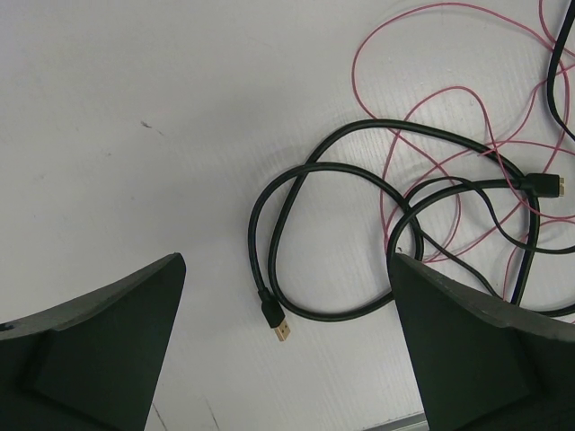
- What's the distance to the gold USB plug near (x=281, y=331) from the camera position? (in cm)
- 24.9 cm.
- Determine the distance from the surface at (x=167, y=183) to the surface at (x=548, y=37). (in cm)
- 26.1 cm.
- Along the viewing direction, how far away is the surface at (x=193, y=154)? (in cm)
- 23.5 cm.
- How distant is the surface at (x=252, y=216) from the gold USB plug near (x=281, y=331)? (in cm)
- 8.5 cm.
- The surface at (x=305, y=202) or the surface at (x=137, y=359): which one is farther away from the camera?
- The surface at (x=305, y=202).
